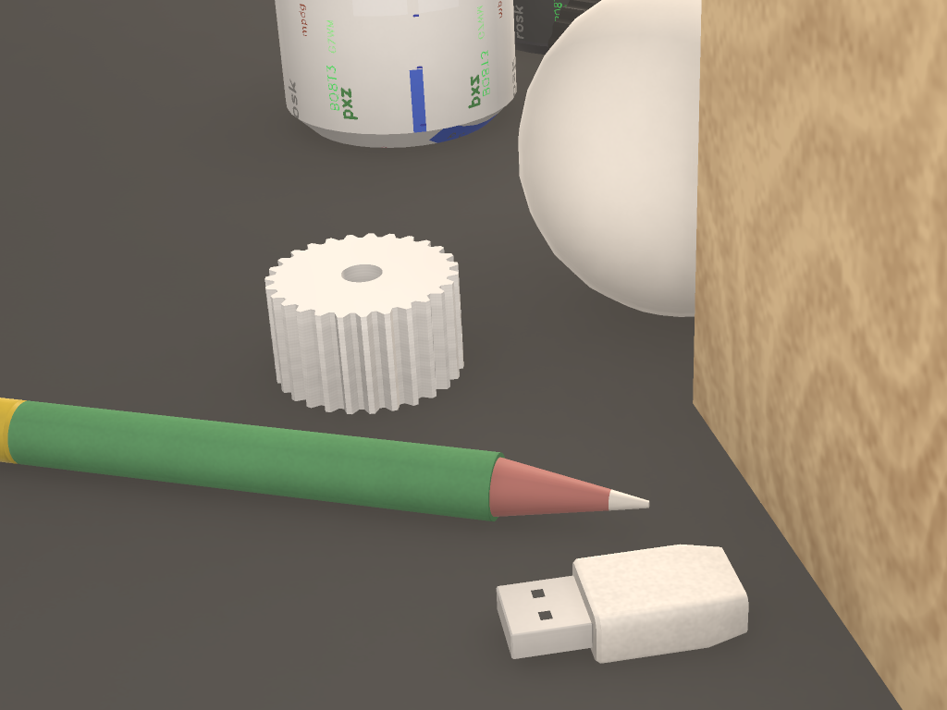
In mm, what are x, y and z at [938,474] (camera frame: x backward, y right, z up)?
(-195, 57, -15)

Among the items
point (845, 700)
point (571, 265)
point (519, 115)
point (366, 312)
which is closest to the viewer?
point (845, 700)

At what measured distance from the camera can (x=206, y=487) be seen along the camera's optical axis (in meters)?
0.273

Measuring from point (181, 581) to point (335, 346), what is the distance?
0.058 m

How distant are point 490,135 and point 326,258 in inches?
4.84

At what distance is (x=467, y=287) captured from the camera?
33.8 cm

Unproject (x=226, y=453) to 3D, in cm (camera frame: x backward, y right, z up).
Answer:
(-26.5, -4.2, -1.7)

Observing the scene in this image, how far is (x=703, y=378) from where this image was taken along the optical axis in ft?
0.926

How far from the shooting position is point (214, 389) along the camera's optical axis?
30.4cm

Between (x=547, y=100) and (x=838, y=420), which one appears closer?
(x=838, y=420)

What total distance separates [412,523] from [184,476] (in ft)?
0.134

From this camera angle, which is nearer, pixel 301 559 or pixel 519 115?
pixel 301 559

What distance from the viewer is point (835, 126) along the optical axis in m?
0.210

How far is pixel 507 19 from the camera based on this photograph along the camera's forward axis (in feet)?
1.351

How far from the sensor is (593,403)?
0.959 ft

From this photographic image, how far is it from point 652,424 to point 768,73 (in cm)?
7.7

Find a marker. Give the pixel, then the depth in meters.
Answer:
(292, 463), 0.262 meters

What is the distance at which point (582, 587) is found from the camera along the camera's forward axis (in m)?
0.231
